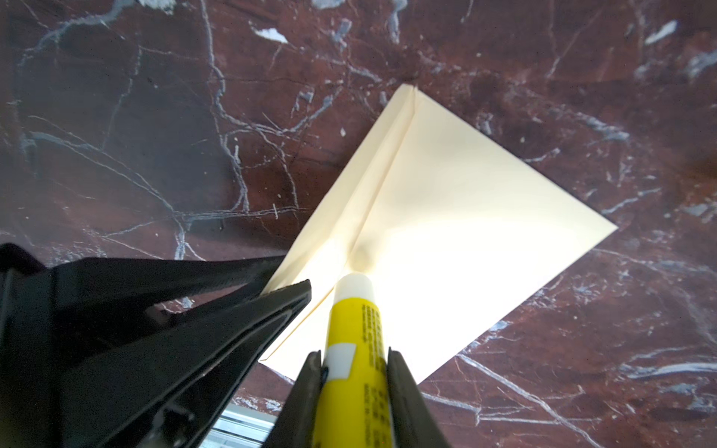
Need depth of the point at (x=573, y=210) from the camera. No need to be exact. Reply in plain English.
The point at (x=573, y=210) appears at a camera distance of 0.12 metres.

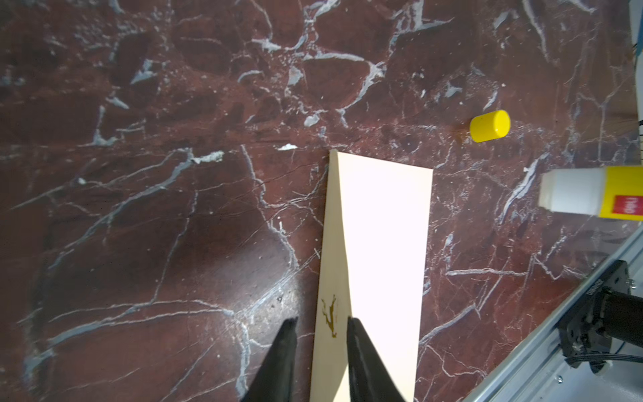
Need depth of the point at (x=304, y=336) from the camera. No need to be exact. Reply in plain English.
The point at (x=304, y=336) appears at a camera distance of 0.18 metres.

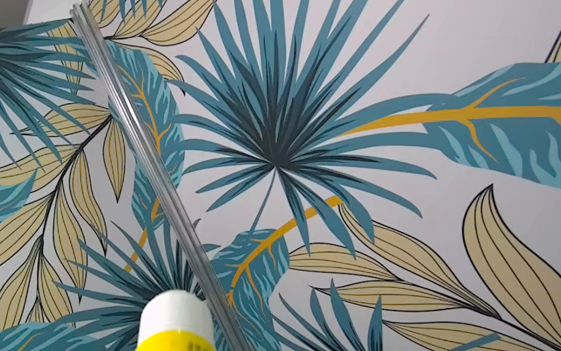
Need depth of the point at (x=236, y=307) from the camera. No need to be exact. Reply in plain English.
The point at (x=236, y=307) appears at a camera distance of 0.94 metres.

